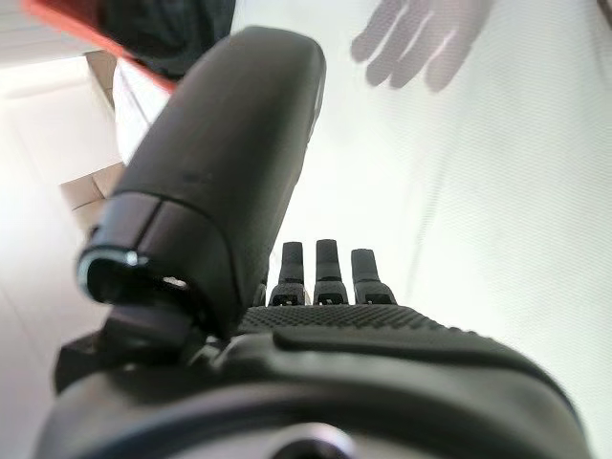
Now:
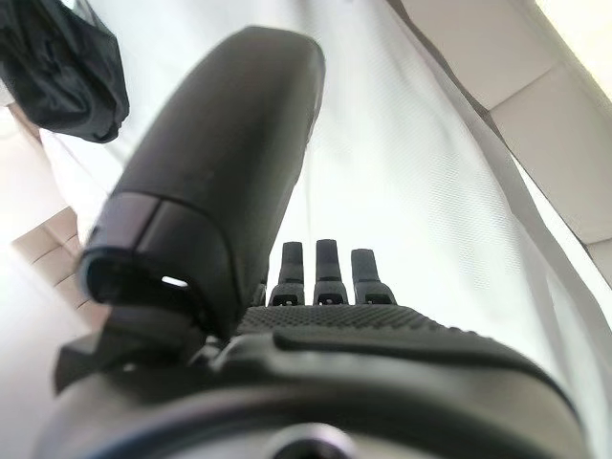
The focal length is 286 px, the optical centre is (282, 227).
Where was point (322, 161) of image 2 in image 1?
[469, 154]
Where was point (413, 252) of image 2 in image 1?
[565, 297]
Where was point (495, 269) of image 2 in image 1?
out of view
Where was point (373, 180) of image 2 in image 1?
[538, 191]
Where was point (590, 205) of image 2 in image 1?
out of view
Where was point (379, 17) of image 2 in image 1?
out of view
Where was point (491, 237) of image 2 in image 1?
out of view
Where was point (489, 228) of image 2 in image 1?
out of view
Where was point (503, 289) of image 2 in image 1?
out of view
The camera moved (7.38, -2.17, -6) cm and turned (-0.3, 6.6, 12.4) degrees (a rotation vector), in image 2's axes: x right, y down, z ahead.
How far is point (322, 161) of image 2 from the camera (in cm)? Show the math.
In image 1: (469, 154)
Lens distortion: small
Corrected for the turn = (469, 154) rotated by (0.3, -6.6, -12.4) degrees = (407, 124)
Parallax in x = 407 − 322 = 85 px
Pixels from centre = 407 − 282 = 125 px
Depth = (focal length × move right − pixels from centre × move ahead) ÷ parallax = (286 × 7.38 − 125 × (-6)) ÷ 85 = (2110.68 − (-750)) ÷ 85 = 2860.68 ÷ 85 = 33.7 cm
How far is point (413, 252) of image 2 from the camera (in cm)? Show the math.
In image 1: (565, 297)
Lens distortion: small
Corrected for the turn = (565, 297) rotated by (0.3, -6.6, -12.4) degrees = (513, 236)
Parallax in x = 513 − 413 = 100 px
Pixels from centre = 513 − 282 = 231 px
Depth = (focal length × move right − pixels from centre × move ahead) ÷ parallax = (286 × 7.38 − 231 × (-6)) ÷ 100 = (2110.68 − (-1386)) ÷ 100 = 3496.68 ÷ 100 = 35.0 cm
